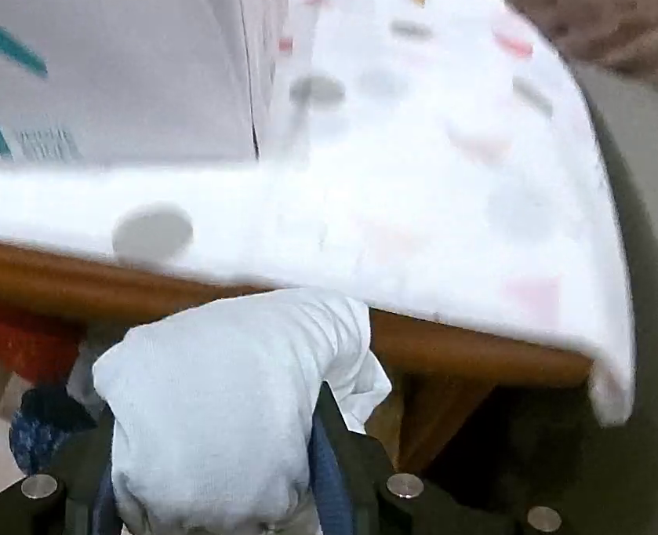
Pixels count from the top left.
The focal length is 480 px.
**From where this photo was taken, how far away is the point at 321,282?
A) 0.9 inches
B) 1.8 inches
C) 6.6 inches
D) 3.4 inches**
C

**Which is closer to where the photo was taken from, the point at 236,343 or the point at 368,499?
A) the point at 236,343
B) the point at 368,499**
B

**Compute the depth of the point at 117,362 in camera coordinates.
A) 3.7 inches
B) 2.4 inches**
A

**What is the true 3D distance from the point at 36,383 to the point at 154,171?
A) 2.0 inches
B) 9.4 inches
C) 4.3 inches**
B

